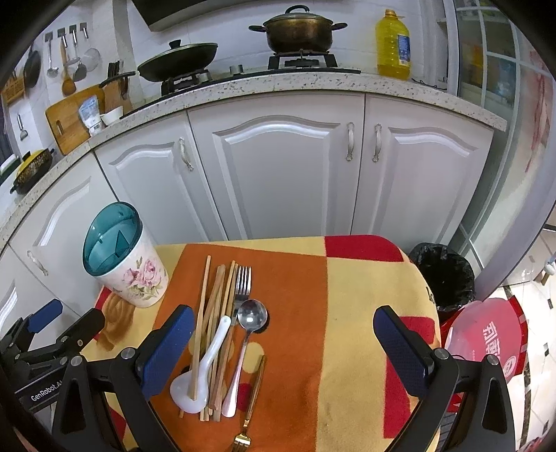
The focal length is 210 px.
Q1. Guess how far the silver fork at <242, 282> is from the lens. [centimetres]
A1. 31.7 centimetres.

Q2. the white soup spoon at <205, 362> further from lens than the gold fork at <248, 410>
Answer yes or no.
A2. Yes.

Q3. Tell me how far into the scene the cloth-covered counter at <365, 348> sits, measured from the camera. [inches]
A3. 9.2 inches.

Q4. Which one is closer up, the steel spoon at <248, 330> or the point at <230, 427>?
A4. The point at <230, 427>.

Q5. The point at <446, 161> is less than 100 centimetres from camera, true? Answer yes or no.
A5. Yes.

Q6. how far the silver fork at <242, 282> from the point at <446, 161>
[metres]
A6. 0.630 metres.

